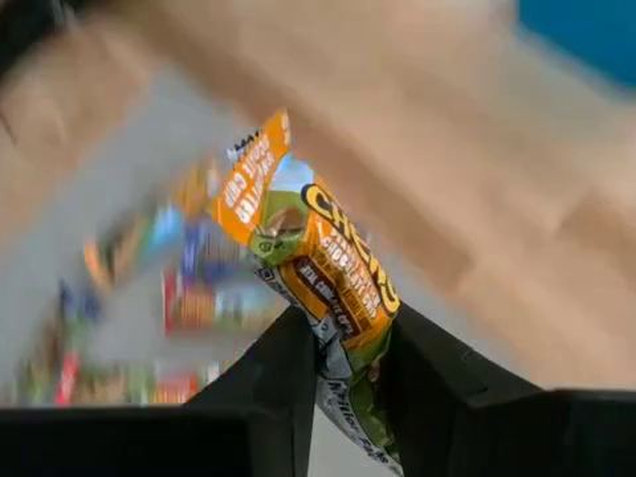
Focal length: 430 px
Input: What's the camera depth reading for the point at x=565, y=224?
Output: 0.288 m
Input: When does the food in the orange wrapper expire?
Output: Can't tell from the photo.
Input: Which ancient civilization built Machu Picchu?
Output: The Inca
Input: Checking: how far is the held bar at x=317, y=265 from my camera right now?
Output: 0.084 m
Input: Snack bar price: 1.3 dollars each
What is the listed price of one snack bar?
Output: The listed price is 1.3 dollars each.
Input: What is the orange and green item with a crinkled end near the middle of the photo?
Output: It is a wrapped snack bar.
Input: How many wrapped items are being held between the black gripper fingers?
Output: There is one wrapped item between the fingers.
